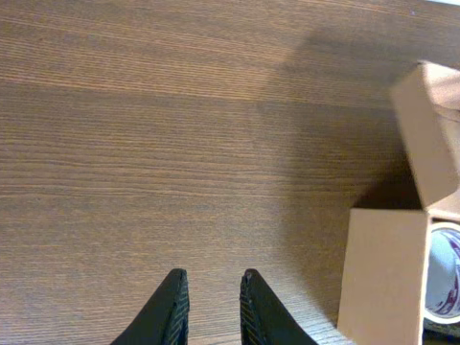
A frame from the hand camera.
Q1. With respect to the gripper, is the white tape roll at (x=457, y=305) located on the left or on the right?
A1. Right.

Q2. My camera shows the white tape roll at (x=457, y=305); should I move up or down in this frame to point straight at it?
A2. Down.

